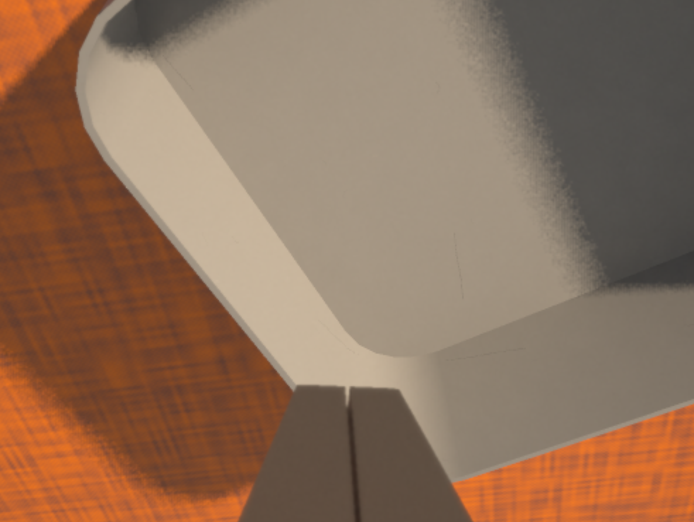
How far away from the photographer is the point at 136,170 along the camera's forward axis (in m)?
0.185

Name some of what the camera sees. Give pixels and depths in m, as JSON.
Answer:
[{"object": "bin", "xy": [454, 166], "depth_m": 0.253}]

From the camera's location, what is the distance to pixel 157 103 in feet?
0.706

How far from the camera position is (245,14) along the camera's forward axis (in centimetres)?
22.0

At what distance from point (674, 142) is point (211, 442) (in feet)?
0.733

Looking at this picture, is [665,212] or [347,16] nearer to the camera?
[347,16]

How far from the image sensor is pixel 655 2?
0.224 metres

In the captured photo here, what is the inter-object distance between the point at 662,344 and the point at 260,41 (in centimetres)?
16.4

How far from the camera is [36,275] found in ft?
0.903

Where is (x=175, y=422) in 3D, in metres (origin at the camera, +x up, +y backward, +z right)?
(-0.071, -0.326, -0.076)

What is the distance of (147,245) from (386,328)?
0.319 ft

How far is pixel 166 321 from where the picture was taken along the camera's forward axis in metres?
0.291

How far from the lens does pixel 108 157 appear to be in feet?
0.579

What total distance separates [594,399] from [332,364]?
3.47 inches

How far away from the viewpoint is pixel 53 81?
0.231 meters

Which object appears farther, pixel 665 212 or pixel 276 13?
pixel 665 212

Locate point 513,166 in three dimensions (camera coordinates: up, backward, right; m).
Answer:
(0.032, -0.254, 0.056)
